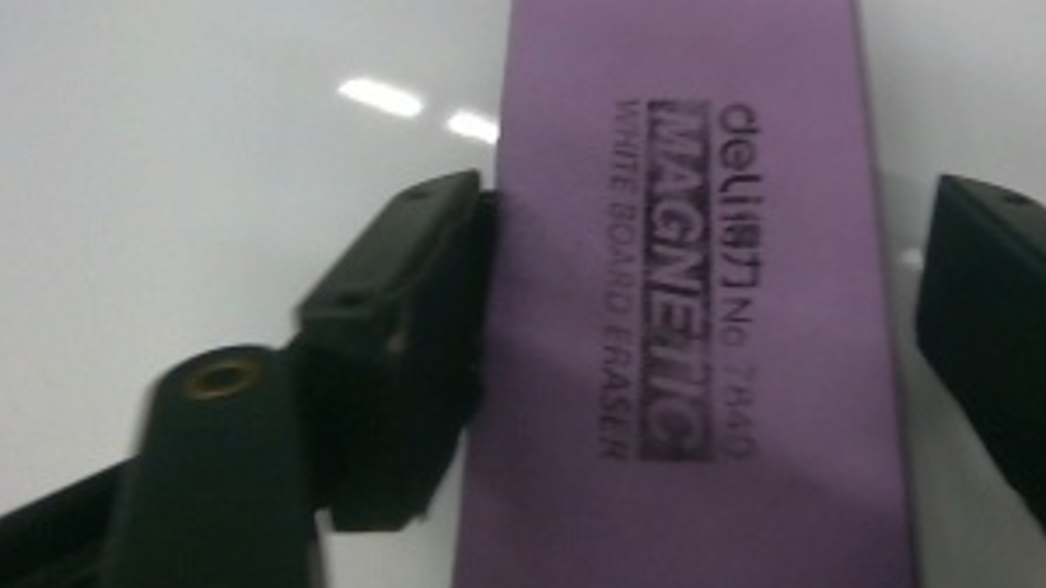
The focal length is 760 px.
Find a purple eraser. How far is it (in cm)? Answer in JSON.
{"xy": [687, 477], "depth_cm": 7.8}
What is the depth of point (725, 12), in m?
0.10
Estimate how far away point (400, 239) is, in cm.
7.8
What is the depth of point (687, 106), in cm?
9.2
